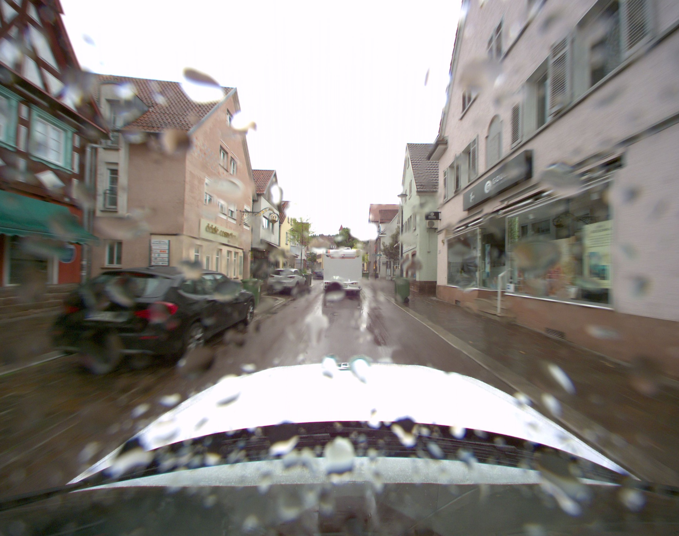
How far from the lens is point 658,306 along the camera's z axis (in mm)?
3537

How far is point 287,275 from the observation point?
14.5m

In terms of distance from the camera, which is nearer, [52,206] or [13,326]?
[13,326]

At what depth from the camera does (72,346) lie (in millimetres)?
3519

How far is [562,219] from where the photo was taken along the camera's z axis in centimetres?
794

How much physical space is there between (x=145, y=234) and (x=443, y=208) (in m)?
14.1

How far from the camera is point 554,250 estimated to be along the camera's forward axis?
6.07 metres

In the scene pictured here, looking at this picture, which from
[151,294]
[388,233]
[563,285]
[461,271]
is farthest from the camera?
[388,233]

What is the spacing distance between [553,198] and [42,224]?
12400mm

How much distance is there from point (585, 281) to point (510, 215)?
8.44 feet

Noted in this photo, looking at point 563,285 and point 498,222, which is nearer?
point 563,285

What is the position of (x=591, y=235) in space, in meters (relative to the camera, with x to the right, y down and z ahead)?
(4.74, -0.59, 4.88)

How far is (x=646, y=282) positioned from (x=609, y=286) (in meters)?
0.50

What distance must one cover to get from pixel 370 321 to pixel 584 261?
194 inches

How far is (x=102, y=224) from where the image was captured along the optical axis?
11.7m

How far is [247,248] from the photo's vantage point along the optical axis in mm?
20542

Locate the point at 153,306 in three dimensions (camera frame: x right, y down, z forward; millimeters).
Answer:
(-2832, 581, 3762)

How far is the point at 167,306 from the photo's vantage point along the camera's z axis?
3858 mm

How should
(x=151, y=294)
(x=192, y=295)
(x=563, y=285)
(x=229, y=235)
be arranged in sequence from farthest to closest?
(x=229, y=235) → (x=563, y=285) → (x=192, y=295) → (x=151, y=294)

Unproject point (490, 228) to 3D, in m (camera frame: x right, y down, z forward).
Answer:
(5.25, -1.33, 9.10)

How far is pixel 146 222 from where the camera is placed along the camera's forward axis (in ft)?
39.0

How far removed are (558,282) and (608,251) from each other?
75.8 inches

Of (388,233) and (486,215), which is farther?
(388,233)
